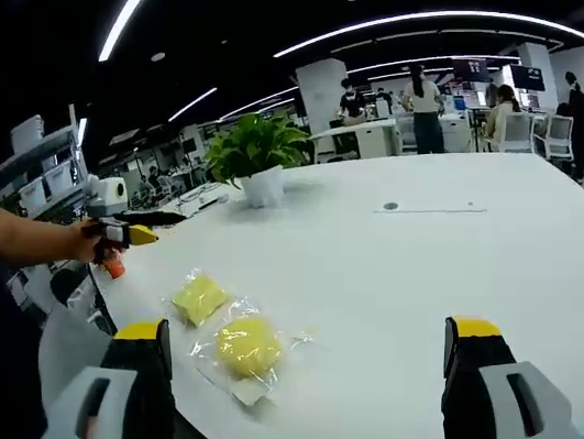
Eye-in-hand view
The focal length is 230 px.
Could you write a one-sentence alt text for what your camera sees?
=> A robot's view of a white table in a busy office, with two yellow items in clear wrapping near the gripper and a potted plant further back.
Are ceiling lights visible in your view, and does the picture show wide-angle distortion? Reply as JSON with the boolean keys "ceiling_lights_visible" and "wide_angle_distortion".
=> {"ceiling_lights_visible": true, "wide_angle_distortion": true}
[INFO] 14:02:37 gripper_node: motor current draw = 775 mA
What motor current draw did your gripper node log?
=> The gripper node logged a motor current draw of 775 mA.
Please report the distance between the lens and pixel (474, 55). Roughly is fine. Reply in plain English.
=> The depth at pixel (474, 55) is 3.2m.
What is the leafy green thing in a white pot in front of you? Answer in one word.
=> Plant
